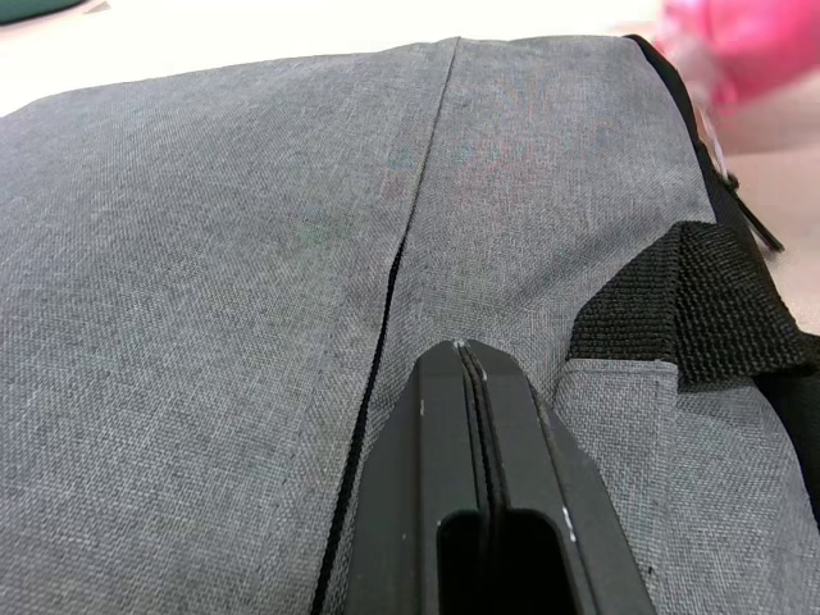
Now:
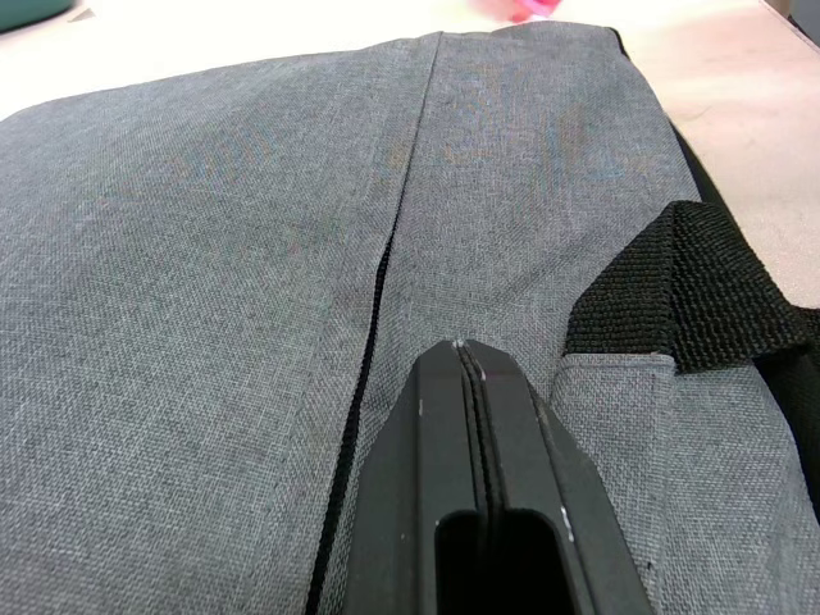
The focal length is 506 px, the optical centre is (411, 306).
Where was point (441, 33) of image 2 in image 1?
[459, 39]
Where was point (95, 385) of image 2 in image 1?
[107, 374]
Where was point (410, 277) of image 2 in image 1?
[421, 278]
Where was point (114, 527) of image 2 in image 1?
[124, 517]
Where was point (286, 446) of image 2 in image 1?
[295, 442]
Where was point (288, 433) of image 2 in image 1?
[298, 429]
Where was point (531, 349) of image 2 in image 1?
[538, 355]
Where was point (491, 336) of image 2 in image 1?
[499, 340]
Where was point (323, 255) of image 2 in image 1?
[336, 252]
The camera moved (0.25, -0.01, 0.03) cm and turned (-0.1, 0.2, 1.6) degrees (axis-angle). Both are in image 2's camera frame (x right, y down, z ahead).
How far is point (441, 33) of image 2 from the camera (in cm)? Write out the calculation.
Match in image 1: (459, 39)
Lens distortion: small
Corrected for the turn = (459, 39) rotated by (0.1, -0.2, -1.6) degrees = (450, 37)
Disparity in x = 450 - 441 = 9 px, too small to triangulate
Estimated depth ≈ 18.6 cm
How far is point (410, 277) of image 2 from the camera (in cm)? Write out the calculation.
Match in image 1: (421, 278)
Lens distortion: small
Corrected for the turn = (421, 278) rotated by (0.1, -0.2, -1.6) degrees = (418, 277)
Disparity in x = 418 - 410 = 8 px, too small to triangulate
Estimated depth ≈ 11.2 cm
